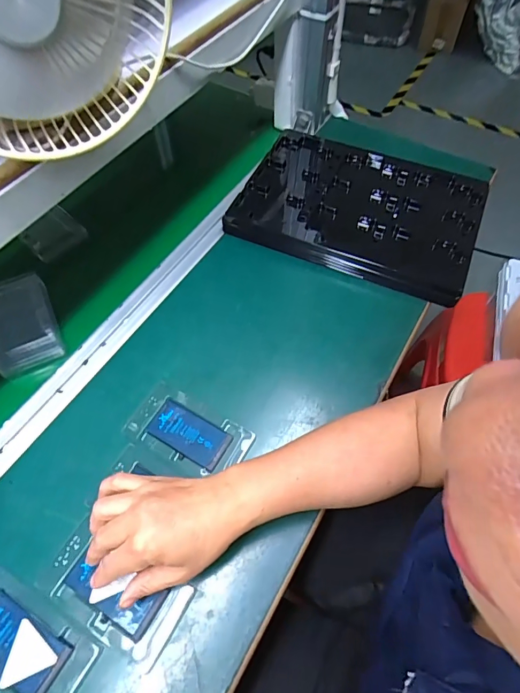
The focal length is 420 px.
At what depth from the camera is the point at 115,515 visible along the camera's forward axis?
0.34 meters

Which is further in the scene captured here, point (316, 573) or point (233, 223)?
point (233, 223)

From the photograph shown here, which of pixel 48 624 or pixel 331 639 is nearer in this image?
pixel 48 624

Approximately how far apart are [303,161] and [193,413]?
0.47 meters

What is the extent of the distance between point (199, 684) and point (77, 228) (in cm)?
55.2

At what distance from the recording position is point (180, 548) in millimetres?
320

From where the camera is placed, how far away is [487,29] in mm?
1625

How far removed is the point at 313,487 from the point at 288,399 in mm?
124

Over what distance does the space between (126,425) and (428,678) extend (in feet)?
1.16

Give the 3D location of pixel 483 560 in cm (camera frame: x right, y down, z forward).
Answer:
(4.7, 4.5, 8.8)

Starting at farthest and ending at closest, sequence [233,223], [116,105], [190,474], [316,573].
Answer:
[233,223] > [316,573] > [190,474] > [116,105]

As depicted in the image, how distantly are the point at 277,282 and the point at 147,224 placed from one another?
252mm

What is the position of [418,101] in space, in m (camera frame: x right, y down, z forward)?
(0.664, -1.027, 1.738)

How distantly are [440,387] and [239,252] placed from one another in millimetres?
316

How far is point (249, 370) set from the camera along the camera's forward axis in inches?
19.32

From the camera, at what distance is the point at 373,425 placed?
0.40 metres

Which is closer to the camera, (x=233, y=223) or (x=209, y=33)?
(x=209, y=33)

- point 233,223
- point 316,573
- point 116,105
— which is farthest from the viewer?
point 233,223

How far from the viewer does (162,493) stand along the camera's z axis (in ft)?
1.13

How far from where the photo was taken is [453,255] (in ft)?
1.79

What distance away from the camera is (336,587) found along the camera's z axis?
50.9 cm

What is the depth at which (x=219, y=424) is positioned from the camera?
1.486 ft

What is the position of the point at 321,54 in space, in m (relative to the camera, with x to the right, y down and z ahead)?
(0.088, -0.415, 0.590)
